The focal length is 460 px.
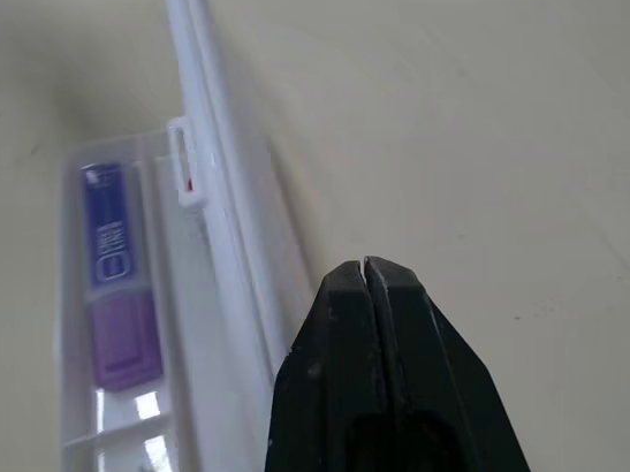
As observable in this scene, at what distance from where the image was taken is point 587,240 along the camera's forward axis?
234 mm

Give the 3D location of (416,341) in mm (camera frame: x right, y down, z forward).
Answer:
(15, 15, 66)

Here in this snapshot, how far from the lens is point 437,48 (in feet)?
1.02

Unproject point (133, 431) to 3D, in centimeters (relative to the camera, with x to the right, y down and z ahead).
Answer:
(-6.8, 7.3, 16.9)

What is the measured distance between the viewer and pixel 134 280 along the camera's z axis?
18.9cm

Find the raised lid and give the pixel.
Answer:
(211, 198)

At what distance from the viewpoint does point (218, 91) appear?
12.8 centimetres

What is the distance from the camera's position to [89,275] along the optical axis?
19.1 centimetres

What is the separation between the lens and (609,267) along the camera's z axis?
0.23m

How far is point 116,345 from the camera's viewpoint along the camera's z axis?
0.17m

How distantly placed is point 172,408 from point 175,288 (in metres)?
0.05

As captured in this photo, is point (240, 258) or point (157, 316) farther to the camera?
point (157, 316)

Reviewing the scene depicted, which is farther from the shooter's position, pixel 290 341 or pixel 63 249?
pixel 63 249

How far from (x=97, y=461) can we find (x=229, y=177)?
0.401 ft

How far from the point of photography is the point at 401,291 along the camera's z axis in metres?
0.07

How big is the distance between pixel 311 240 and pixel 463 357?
0.16 m

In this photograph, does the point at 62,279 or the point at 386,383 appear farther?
the point at 62,279

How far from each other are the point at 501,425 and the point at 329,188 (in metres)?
0.19
